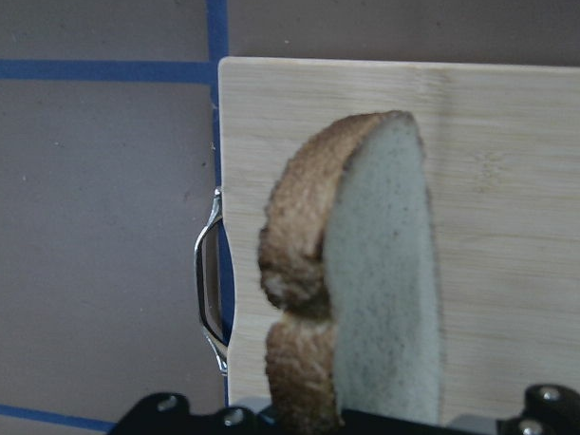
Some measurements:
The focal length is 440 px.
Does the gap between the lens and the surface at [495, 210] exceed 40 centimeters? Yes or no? No
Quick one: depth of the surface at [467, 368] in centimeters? It's roughly 22.9 centimeters from the lens.
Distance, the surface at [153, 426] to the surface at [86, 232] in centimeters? Best guess: 18.2 centimeters.
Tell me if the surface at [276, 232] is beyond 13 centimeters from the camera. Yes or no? No
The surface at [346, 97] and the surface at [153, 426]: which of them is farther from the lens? The farther one is the surface at [346, 97].
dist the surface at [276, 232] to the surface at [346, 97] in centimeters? Close to 11.3 centimeters.
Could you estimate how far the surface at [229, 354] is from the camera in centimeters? 25.6 centimeters from the camera.
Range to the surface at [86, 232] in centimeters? 26.0 centimeters from the camera.
